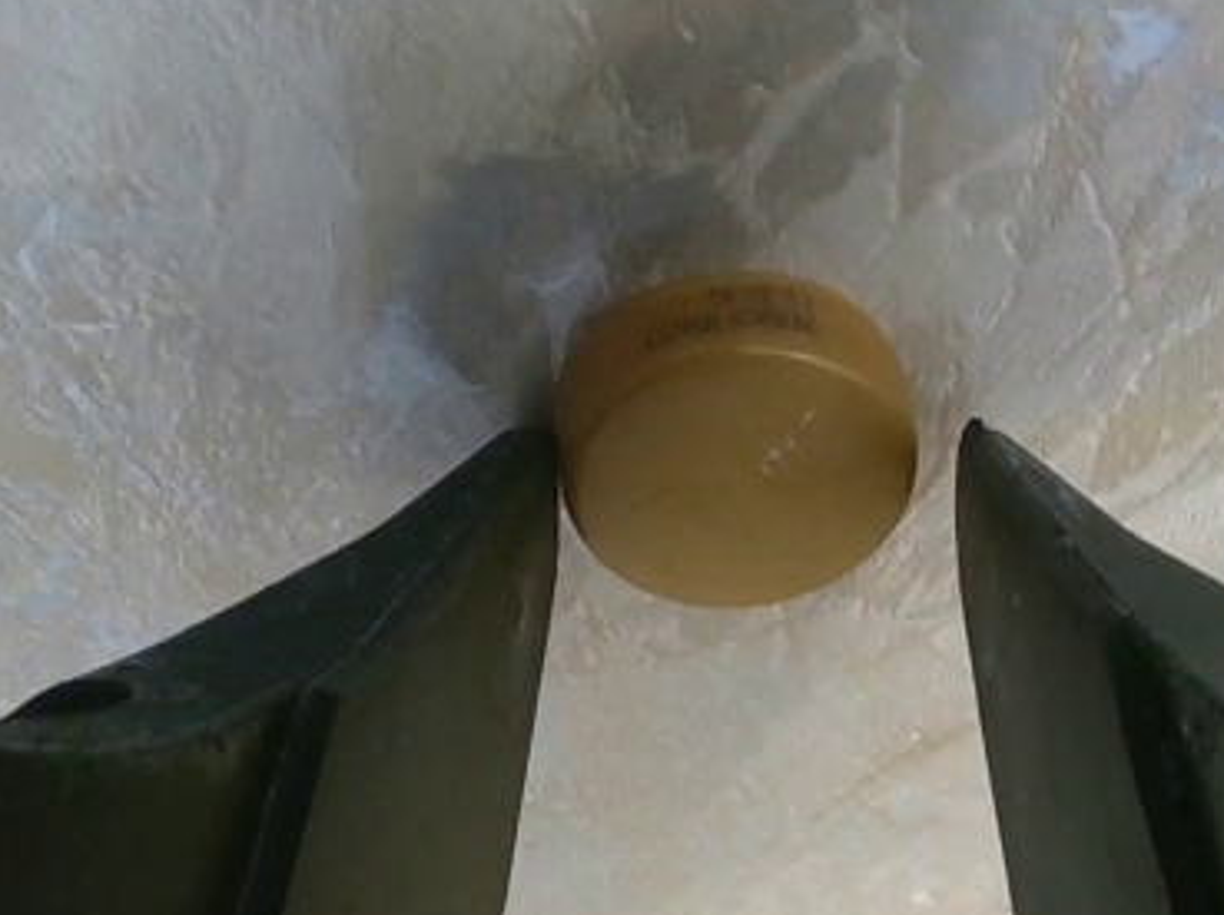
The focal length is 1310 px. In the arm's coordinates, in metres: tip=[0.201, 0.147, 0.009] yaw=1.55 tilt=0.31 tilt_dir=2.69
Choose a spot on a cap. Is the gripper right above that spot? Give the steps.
Cap: at (741, 449)
Spot straight below the gripper: (750, 451)
Gap right in the picture: about -0.002 m
Gap up in the picture: about 0.008 m
Picture right, in the arm's axes = (cos(yaw), sin(yaw)) = (cos(1.55), sin(1.55)) = (0.021, 1.000)
Picture up, in the arm's axes = (-sin(yaw), cos(yaw)) = (-1.000, 0.021)
Move = gap right * picture right + gap up * picture up = -0.002 * (0.021, 1.000) + 0.008 * (-1.000, 0.021) = (-0.008, -0.002) m
Target = tip + move = (0.201, 0.147) + (-0.008, -0.002) = (0.193, 0.145) m
Length of the move = sqrt((-0.008)^2 + (-0.002)^2) = 0.008 m
Lined up (within 0.02 m)? 0.008 < 0.02, so yes
